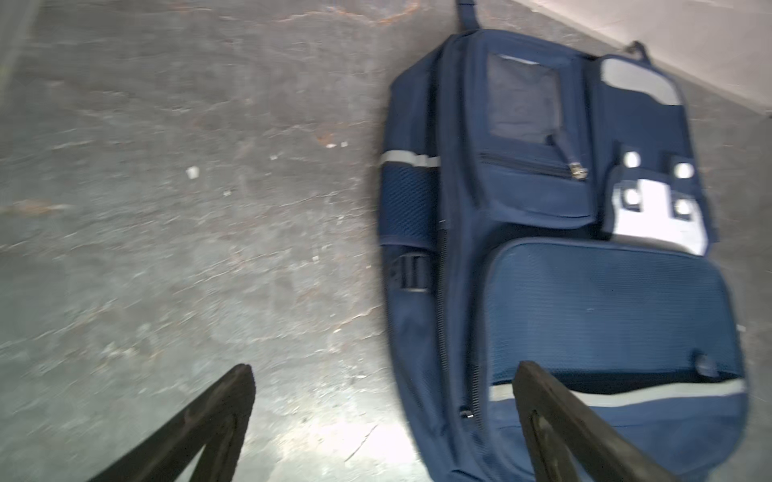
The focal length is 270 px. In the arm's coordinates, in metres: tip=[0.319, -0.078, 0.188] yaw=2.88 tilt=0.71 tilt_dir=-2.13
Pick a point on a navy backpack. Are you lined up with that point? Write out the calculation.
Navy backpack: pixel (545, 228)
Where the gripper would land if lowered straight down: (341, 327)
Error right in the picture ≈ 0.155 m
Error up in the picture ≈ 0.080 m
Picture right, in the arm's axes = (cos(yaw), sin(yaw)) = (cos(2.88), sin(2.88)) = (-0.966, 0.259)
Picture up, in the arm's axes = (-sin(yaw), cos(yaw)) = (-0.259, -0.966)
Move = error right × picture right + error up × picture up = 0.155 × (-0.966, 0.259) + 0.080 × (-0.259, -0.966) = (-0.170, -0.037) m
Goal = tip + move = (0.319, -0.078) + (-0.170, -0.037) = (0.149, -0.115) m
Length of the move = √((-0.170)² + (-0.037)²) = 0.174 m
Lined up (within 0.02 m)? 0.174 ≥ 0.02, so no
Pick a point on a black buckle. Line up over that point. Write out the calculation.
Black buckle: pixel (411, 268)
Where the gripper would land if lowered straight down: (341, 327)
Error right in the picture ≈ 0.056 m
Error up in the picture ≈ 0.051 m
Picture right, in the arm's axes = (cos(yaw), sin(yaw)) = (cos(2.88), sin(2.88)) = (-0.966, 0.259)
Picture up, in the arm's axes = (-sin(yaw), cos(yaw)) = (-0.259, -0.966)
Move = error right × picture right + error up × picture up = 0.056 × (-0.966, 0.259) + 0.051 × (-0.259, -0.966) = (-0.067, -0.035) m
Goal = tip + move = (0.319, -0.078) + (-0.067, -0.035) = (0.252, -0.113) m
Length of the move = √((-0.067)² + (-0.035)²) = 0.076 m
Lined up to begin with (within 0.02 m)? 0.076 ≥ 0.02, so no
